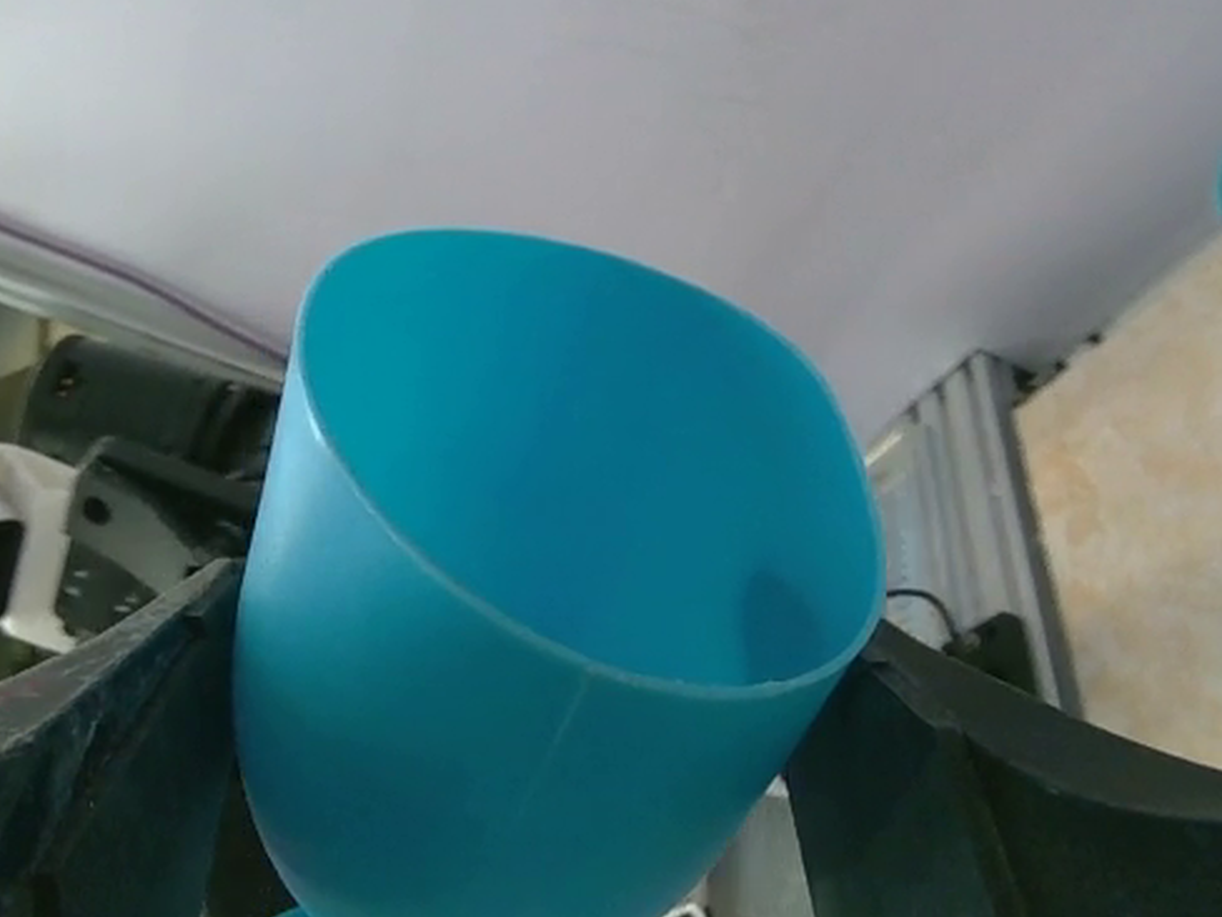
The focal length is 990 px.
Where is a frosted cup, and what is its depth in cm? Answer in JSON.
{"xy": [559, 597], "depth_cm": 15.9}
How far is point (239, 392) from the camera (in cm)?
36.7
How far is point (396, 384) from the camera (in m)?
0.143
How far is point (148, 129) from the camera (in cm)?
65.5
